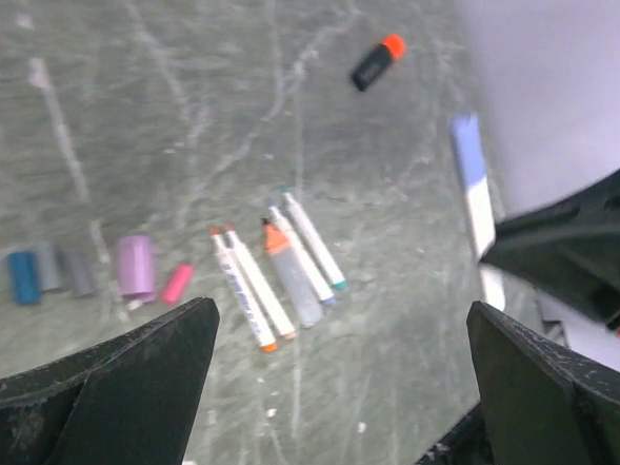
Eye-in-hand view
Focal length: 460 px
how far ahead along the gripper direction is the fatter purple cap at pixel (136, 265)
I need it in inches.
Around 4 in to go.
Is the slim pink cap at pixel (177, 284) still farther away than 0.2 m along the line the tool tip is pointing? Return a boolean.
False
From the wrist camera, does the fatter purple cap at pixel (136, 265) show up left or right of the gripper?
Left for the fatter purple cap at pixel (136, 265).
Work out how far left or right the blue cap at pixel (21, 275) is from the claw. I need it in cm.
Roughly 20 cm left for the blue cap at pixel (21, 275).
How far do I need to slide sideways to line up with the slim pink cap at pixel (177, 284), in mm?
Estimate: 129 mm left.
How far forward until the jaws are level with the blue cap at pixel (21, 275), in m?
0.08 m ahead.
